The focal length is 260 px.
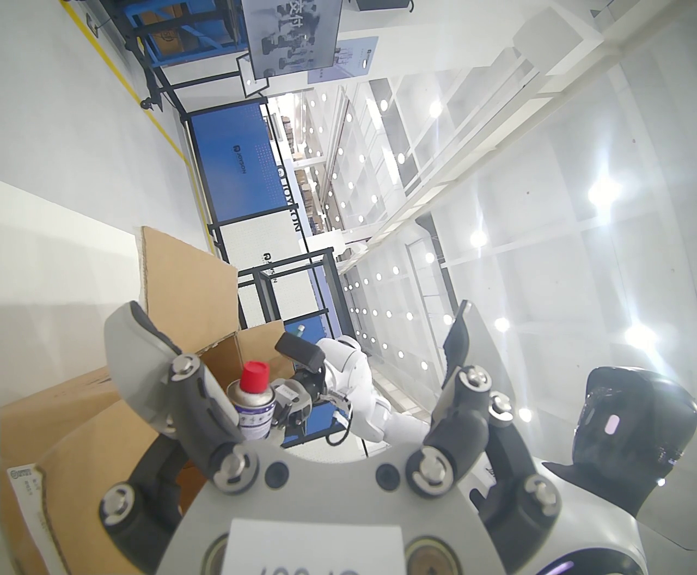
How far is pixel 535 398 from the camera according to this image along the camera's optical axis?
432.0 centimetres

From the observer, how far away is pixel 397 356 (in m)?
7.070

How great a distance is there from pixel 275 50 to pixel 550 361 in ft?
18.290

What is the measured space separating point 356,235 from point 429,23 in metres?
4.017

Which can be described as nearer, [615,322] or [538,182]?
[615,322]

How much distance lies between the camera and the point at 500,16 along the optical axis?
8.541 ft

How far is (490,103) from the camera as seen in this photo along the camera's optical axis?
157.19 inches

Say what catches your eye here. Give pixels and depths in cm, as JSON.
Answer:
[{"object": "box", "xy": [179, 283], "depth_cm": 25.1}]

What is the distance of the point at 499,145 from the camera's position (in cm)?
421.4

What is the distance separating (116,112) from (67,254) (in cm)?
218.3

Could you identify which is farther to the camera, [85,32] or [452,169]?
[452,169]

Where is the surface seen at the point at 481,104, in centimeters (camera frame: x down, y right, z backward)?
(-308.1, 243.9, -409.0)

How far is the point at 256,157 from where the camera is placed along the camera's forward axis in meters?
3.150

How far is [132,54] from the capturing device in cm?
209.4

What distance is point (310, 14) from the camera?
6.529 feet

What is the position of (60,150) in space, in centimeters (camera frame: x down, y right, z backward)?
(-68.7, -131.8, -114.3)

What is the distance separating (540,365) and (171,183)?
5800 millimetres

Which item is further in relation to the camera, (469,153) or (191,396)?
(469,153)
